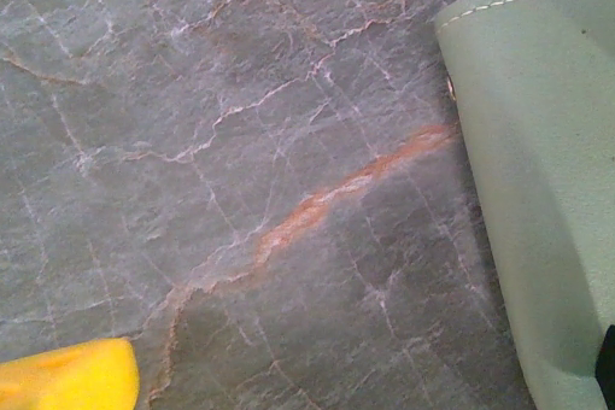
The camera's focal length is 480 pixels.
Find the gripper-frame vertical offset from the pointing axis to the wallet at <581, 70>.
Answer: 1.8 in up
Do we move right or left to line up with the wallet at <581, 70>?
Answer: Right
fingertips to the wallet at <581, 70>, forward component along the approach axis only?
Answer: 1.5 in
